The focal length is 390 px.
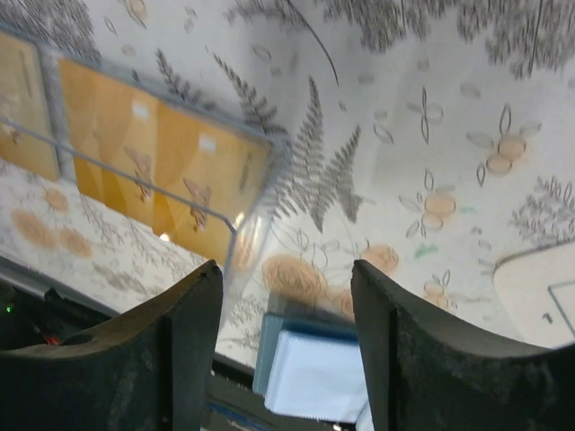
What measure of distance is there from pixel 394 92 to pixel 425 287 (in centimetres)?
10.3

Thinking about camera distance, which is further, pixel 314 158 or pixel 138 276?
pixel 138 276

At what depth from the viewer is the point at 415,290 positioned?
20.3cm

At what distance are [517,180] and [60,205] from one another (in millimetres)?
275

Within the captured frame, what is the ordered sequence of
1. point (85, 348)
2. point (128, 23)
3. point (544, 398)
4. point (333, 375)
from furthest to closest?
point (333, 375) > point (128, 23) > point (85, 348) > point (544, 398)

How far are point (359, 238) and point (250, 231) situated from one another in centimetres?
6.2

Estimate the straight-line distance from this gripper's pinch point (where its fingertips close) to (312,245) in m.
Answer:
0.06

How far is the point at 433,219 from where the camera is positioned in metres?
0.17

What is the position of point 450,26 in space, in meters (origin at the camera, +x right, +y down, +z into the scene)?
(0.055, -0.064, 0.131)

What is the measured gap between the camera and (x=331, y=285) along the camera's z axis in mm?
221

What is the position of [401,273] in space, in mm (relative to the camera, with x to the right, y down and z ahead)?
(59, 30, 200)

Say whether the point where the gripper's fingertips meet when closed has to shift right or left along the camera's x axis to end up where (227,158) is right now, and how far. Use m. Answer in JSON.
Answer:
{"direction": "left", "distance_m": 0.028}

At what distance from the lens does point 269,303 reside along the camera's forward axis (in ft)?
0.82

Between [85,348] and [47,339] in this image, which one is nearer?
[85,348]

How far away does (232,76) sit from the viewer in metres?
0.17

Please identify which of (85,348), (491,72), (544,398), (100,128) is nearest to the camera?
(544,398)

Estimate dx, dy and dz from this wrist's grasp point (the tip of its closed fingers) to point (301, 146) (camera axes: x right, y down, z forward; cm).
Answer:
(0.7, -5.1, 2.8)

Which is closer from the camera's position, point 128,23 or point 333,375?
point 128,23

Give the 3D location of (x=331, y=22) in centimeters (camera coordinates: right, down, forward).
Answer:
(1.6, -7.1, 14.4)

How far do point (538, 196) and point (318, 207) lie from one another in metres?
0.09

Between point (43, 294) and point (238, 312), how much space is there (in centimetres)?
21.0

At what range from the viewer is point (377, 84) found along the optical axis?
0.493ft

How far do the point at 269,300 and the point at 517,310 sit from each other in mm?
138

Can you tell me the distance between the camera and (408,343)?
0.262 feet

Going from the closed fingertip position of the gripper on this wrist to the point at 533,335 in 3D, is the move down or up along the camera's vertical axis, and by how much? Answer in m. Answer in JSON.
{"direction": "down", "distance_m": 0.040}

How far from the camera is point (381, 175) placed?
17.2cm

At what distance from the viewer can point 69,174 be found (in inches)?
9.68
